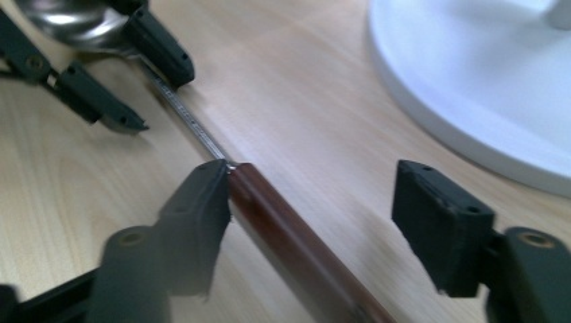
Input: Give me the range from the camera to pixel x=458, y=300.
A. 106 millimeters
B. 159 millimeters
Output: A
Input: Tell me the distance between pixel x=182, y=50 and pixel x=183, y=257.
A. 206 millimeters
B. 42 millimeters
C. 72 millimeters
D. 122 millimeters
Output: D
Input: farther from camera: pixel x=183, y=257 than pixel x=183, y=156?
A. No
B. Yes
Output: A
Input: Say the depth of pixel x=463, y=265.
A. 68 millimeters
B. 45 millimeters
Output: A
Input: Pixel x=113, y=176 is less than 100 millimeters from camera, true?
A. Yes
B. No
Output: B
Input: For this image, determine the depth of pixel x=182, y=50.
A. 152 millimeters
B. 33 millimeters
C. 71 millimeters
D. 323 millimeters
Output: A
Input: Distance of pixel x=155, y=123 from camera < 67 millimeters?
A. No
B. Yes
Output: A
